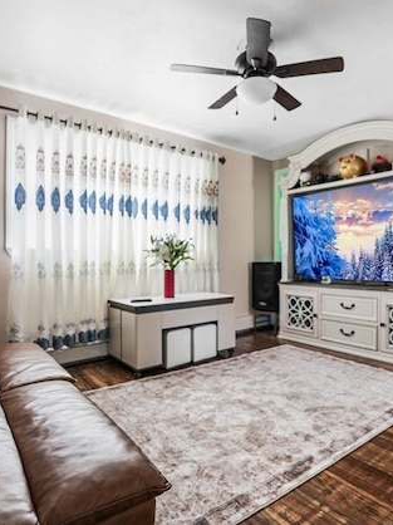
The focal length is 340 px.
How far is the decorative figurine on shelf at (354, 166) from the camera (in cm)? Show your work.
Endpoints: (338, 166), (367, 166)
Actual size ≈ 33.9 cm
Size in pixels = 367 - 338 = 29 px
Depth = focal length · actual size / size in pixels = 340 · 33.9 / 29 = 397.4 cm
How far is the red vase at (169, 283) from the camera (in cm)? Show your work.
Endpoints: (169, 268), (169, 298)
Actual size ≈ 31.6 cm
Size in pixels = 298 - 268 = 30 px
Depth = focal length · actual size / size in pixels = 340 · 31.6 / 30 = 358.1 cm
